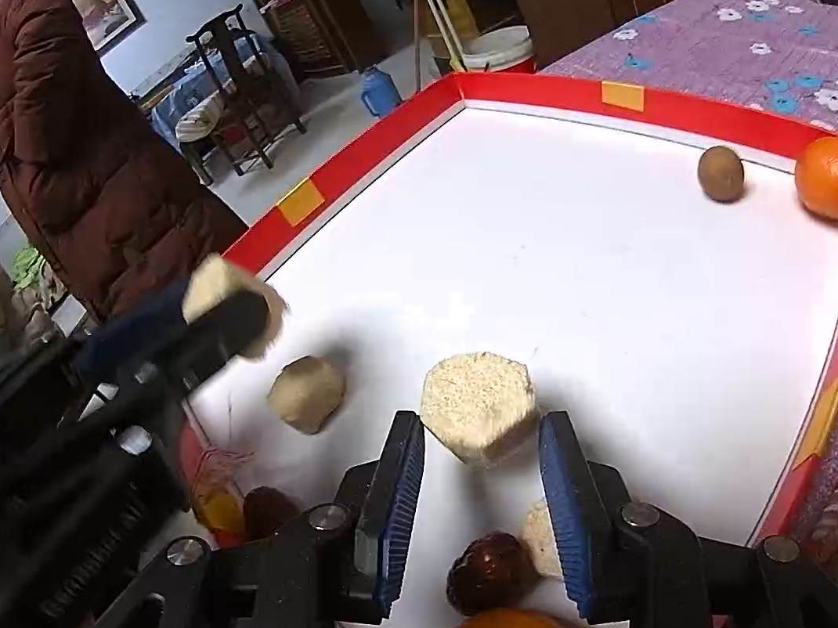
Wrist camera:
If detections are sorted by top-left-origin y in ascending order, which comes first, the brown coat or the beige crumbly chunk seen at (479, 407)?
The brown coat
Which way would a fan aimed from the brown coat at the beige crumbly chunk push the air, left or right as seen by the camera?
Right
If I exchange the positions of the beige crumbly chunk and the brown coat, which way does the beige crumbly chunk travel in this photo, left or right?
Left
A horizontal line sweeps up the photo from the bottom edge. Which of the beige crumbly chunk or the small brown fruit seen at (719, 171) does it touch first?
The beige crumbly chunk
